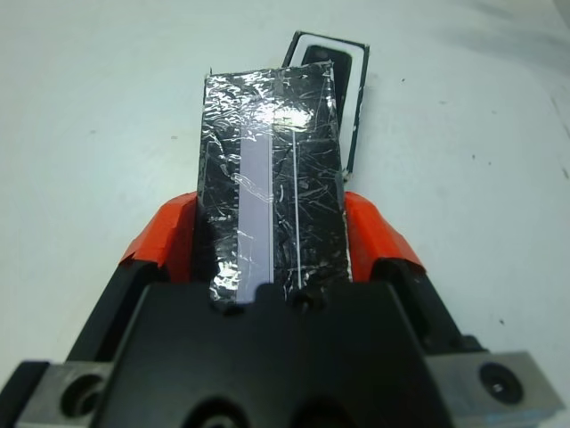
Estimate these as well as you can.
distance from camera to the spot at <41, 272>?
Answer: 0.113 meters
Depth of the spot at <132, 399> from the viewer?
Answer: 0.042 meters
distance camera the spot at <470, 216>
Answer: 0.142 meters
Which one's nearer, the spot at <116, 209> or the spot at <508, 160>?
Answer: the spot at <116, 209>
Estimate the distance that separates the spot at <508, 160> and the spot at <41, 272>.
Answer: 0.255 meters
Compare the depth of the spot at <541, 171> and the spot at <279, 125>; which is closer to the camera?
Answer: the spot at <279, 125>
Between the spot at <541, 171> and the spot at <470, 216>, what's the distance?
Answer: 0.068 meters
